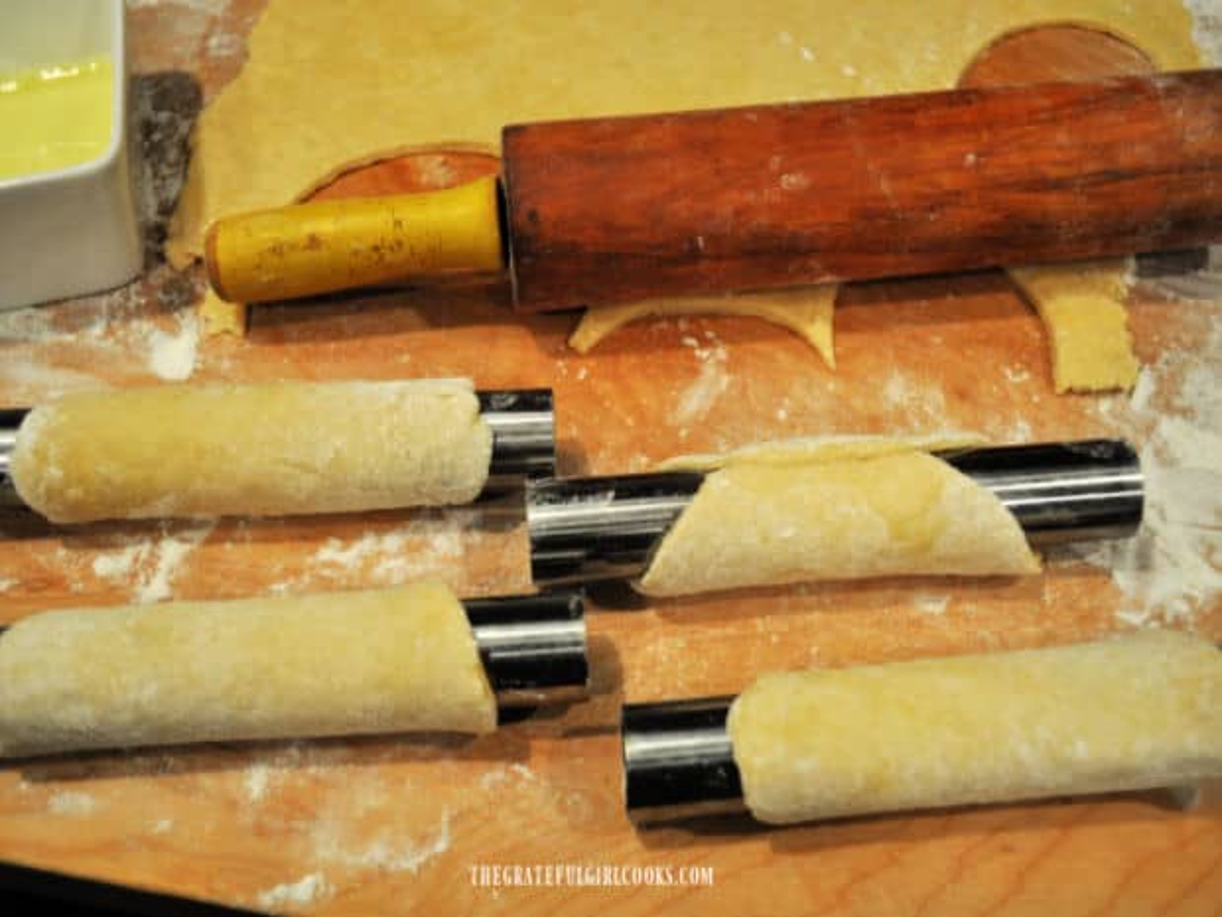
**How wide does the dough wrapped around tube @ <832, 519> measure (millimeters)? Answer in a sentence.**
To grasp the dough wrapped around tube @ <832, 519>, the gripper must open about 32mm.

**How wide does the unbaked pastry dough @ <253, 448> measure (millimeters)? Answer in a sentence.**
To grasp the unbaked pastry dough @ <253, 448>, the gripper must open about 31mm.

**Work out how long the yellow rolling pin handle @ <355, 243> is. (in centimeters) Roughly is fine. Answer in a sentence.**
Taking its longest dimension, the yellow rolling pin handle @ <355, 243> measures about 7cm.

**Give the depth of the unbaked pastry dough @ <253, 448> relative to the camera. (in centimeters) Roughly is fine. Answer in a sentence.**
The range from the camera to the unbaked pastry dough @ <253, 448> is 39cm.

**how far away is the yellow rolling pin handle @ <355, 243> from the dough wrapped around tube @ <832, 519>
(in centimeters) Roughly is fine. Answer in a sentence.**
The distance of the dough wrapped around tube @ <832, 519> from the yellow rolling pin handle @ <355, 243> is about 14cm.

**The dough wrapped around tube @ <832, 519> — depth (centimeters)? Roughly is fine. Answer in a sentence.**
The dough wrapped around tube @ <832, 519> lies at roughly 39cm from the camera.

